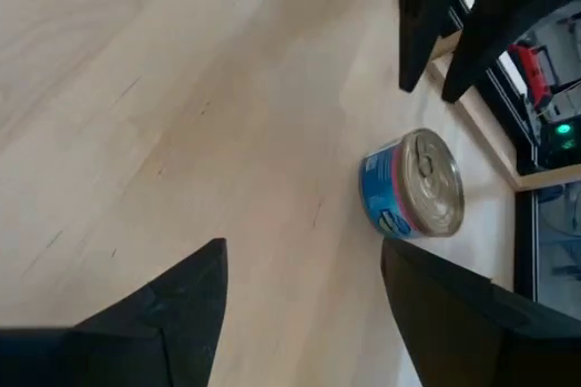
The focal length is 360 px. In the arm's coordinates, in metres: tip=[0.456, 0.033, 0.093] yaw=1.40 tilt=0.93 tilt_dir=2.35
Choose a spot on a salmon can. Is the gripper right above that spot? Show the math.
Salmon can: at (409, 176)
Going straight down, the gripper lands at: (172, 287)
Gap right in the image ≈ 0.149 m
Gap up in the image ≈ 0.084 m
Image right, in the arm's axes = (cos(yaw), sin(yaw)) = (cos(1.40), sin(1.40)) = (0.170, 0.985)
Image up, in the arm's axes = (-sin(yaw), cos(yaw)) = (-0.985, 0.170)
Move = gap right × image right + gap up × image up = 0.149 × (0.170, 0.985) + 0.084 × (-0.985, 0.170) = (-0.057, 0.161) m
New position = tip + move = (0.456, 0.033) + (-0.057, 0.161) = (0.399, 0.194) m
Distance to move = √((-0.057)² + 0.161²) = 0.171 m
Lined up (within 0.02 m)? 0.171 ≥ 0.02, so no
